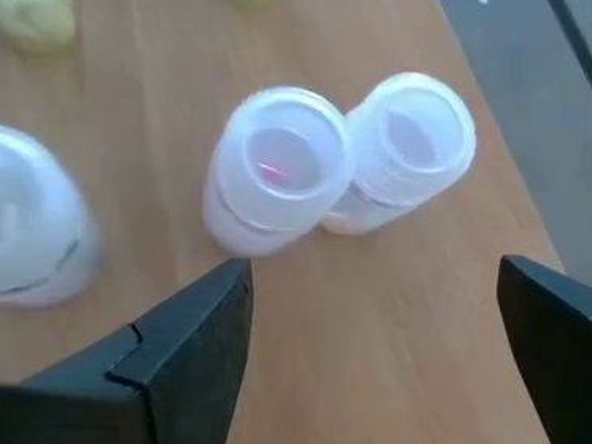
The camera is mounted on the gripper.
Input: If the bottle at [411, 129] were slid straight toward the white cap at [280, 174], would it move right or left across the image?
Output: left
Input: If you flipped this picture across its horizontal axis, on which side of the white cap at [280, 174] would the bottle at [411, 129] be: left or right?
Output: right
